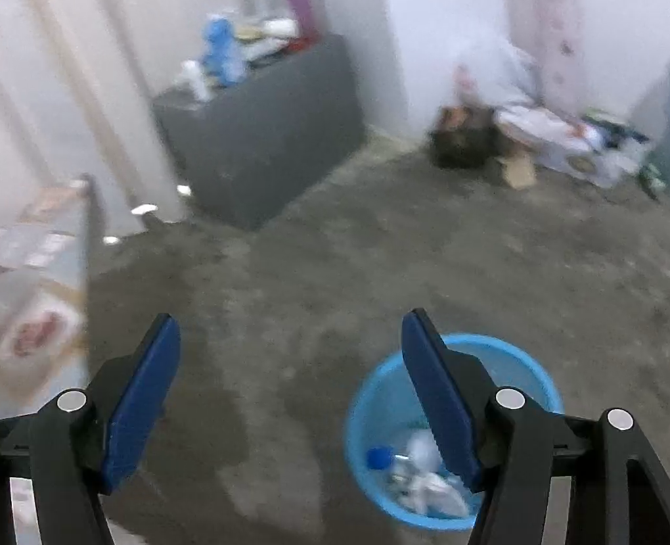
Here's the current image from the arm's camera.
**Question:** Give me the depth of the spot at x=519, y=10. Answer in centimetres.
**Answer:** About 101.4 cm

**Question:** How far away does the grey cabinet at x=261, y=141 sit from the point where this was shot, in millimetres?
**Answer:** About 968 mm

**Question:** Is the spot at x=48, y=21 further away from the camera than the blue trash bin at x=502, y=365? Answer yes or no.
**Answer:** Yes

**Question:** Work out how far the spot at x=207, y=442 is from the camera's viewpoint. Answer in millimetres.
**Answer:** About 658 mm

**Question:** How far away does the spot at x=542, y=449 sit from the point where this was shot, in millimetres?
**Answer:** About 63 mm

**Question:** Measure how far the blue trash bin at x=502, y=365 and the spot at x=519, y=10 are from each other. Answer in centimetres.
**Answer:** About 118.2 cm

